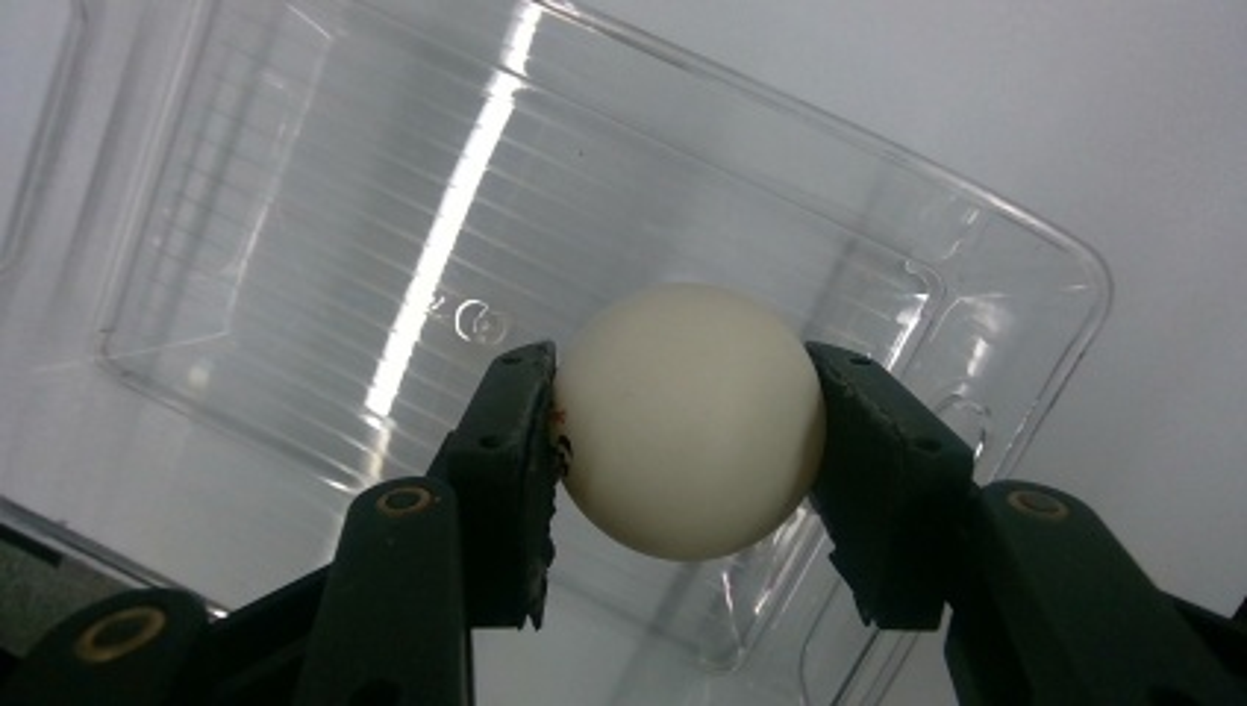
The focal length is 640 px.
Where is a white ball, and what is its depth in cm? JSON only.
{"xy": [689, 419], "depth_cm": 7.3}
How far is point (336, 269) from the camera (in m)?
0.218
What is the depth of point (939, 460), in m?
0.061
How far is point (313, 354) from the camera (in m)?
0.223
